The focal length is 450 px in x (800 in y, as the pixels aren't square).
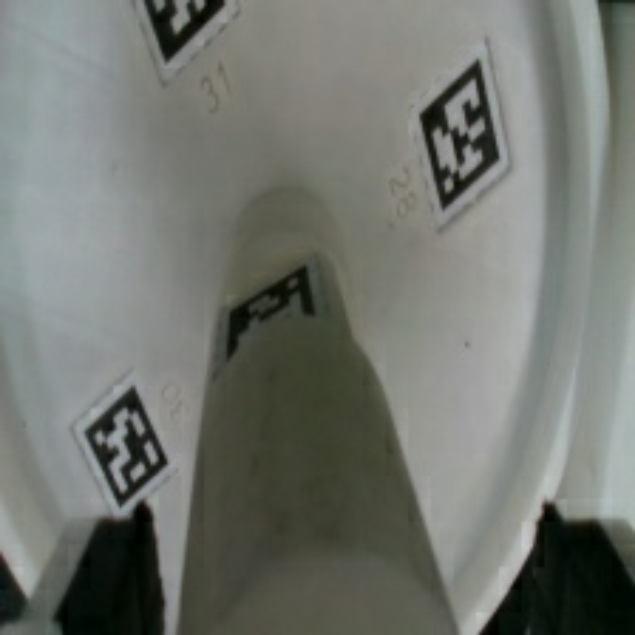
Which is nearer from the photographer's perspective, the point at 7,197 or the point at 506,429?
the point at 7,197

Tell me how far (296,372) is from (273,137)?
70 millimetres

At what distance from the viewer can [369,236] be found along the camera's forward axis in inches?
5.72

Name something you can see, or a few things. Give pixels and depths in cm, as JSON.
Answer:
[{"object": "short cylinder leg", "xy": [307, 426], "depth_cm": 6.8}, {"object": "large flat round disc", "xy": [335, 109], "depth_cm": 13.6}]

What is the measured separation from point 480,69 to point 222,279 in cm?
8.7

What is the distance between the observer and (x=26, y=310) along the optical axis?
0.457 ft

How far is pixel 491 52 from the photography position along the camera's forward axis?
5.36 inches

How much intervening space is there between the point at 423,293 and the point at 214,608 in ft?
0.36

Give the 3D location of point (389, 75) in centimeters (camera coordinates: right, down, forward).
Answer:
(2.0, -4.0, 13.5)

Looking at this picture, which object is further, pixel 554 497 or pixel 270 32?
pixel 554 497

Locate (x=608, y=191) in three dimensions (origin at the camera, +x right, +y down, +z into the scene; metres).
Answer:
(0.087, -0.021, 0.137)

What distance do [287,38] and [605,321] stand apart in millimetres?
111

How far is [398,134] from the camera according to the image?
0.456ft

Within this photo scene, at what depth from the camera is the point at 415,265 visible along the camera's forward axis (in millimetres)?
149

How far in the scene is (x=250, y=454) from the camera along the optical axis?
0.07 m

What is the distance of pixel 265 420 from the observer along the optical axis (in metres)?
0.07

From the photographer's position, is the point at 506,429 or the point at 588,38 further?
the point at 506,429

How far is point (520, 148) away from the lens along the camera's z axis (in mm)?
143
